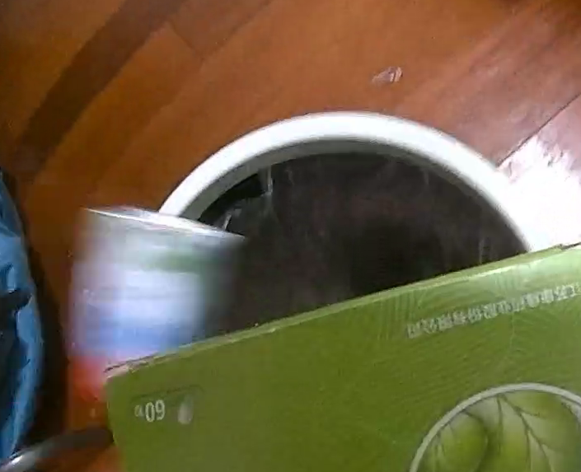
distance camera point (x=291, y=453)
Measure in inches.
approximately 2.9 in

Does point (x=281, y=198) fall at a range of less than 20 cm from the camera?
no

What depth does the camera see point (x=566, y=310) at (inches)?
approximately 2.6 in

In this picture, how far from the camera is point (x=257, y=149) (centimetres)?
approximately 25.8 cm

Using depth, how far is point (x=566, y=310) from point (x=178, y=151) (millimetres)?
approximately 596 mm

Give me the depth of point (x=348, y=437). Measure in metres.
approximately 0.072 m

